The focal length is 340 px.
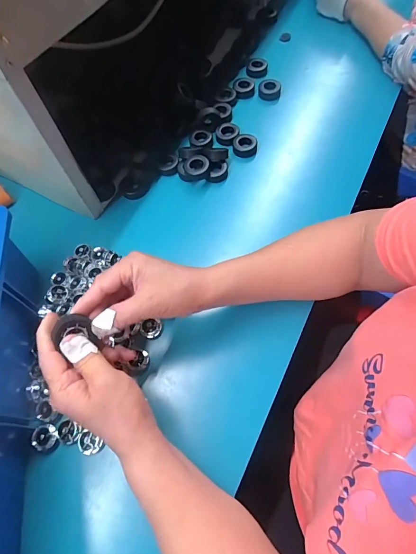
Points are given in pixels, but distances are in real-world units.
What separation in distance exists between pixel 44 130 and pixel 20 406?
0.30 m

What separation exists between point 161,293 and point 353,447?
0.22 metres

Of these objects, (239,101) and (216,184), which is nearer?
(216,184)

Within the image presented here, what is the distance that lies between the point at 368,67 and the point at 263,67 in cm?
18.8

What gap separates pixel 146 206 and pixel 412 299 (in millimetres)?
378

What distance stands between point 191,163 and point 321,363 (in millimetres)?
387

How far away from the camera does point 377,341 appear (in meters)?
0.29

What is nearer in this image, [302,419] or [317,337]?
[302,419]

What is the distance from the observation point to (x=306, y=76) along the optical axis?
0.60m

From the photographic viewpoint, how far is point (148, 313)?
0.31m

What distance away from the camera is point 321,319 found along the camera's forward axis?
0.56 metres

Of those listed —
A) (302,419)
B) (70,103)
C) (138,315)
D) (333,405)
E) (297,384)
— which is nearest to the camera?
(138,315)

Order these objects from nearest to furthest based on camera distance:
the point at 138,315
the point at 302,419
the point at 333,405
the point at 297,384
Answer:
1. the point at 138,315
2. the point at 333,405
3. the point at 302,419
4. the point at 297,384

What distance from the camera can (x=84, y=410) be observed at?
280mm

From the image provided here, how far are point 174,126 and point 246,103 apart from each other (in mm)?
140

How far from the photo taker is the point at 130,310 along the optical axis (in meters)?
0.31

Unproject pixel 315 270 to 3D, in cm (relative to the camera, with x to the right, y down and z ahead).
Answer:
(11.3, -0.7, 35.8)

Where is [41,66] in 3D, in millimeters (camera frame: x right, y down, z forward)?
(-229, -289, 465)

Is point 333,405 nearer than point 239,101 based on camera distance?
Yes

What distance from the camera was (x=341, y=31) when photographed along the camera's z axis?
67.9 cm

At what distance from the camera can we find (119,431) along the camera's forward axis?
285 millimetres

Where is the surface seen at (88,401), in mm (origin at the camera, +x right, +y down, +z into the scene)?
(-99, 103, 281)

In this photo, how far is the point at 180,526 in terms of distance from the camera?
0.896 feet
